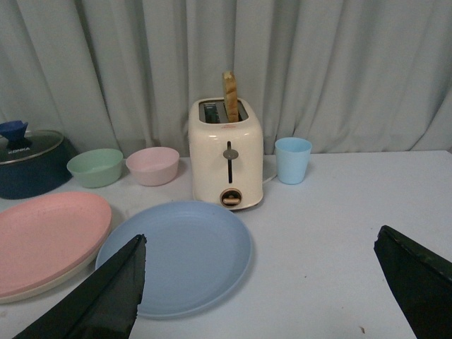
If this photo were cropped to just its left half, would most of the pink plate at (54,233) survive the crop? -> yes
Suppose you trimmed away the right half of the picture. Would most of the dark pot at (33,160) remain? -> yes
